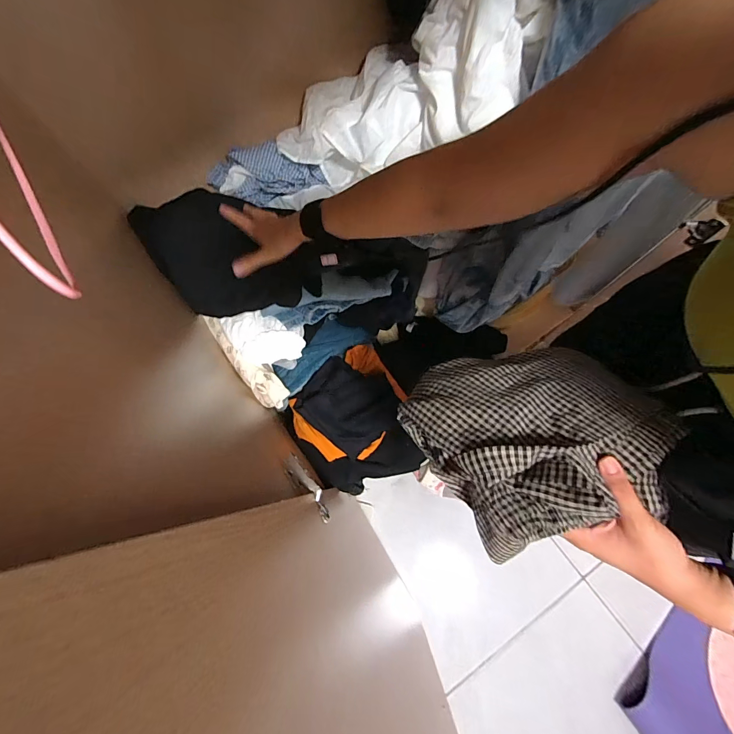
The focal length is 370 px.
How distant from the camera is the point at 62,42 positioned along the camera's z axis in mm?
547

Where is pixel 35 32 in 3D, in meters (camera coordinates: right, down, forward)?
(-0.520, -0.523, 0.527)

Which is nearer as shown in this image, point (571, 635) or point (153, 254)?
point (153, 254)

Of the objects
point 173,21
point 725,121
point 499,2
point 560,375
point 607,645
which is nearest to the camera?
point 725,121

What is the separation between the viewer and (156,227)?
60.7 cm

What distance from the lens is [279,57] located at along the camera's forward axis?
626mm

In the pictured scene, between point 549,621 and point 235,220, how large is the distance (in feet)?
4.459

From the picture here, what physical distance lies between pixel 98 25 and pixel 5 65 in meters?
0.166

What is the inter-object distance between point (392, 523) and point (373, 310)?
756mm

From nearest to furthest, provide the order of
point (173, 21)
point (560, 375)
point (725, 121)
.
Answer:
point (725, 121) < point (560, 375) < point (173, 21)

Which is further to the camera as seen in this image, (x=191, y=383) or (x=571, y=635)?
(x=571, y=635)

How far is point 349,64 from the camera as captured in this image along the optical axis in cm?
67.4

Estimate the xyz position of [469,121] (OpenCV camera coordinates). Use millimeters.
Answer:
(145, -353, 526)

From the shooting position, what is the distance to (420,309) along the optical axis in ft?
2.933

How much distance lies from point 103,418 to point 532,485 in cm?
53.5

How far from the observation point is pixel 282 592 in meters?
1.020

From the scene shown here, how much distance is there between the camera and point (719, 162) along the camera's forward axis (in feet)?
0.641

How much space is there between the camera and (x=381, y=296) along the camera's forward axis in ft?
2.347

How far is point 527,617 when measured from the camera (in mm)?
1154

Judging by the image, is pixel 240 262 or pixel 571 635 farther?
pixel 571 635

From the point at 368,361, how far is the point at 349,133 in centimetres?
41.9

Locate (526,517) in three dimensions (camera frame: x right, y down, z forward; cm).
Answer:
(13.5, 12.7, 33.4)

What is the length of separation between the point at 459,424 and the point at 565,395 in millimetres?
110
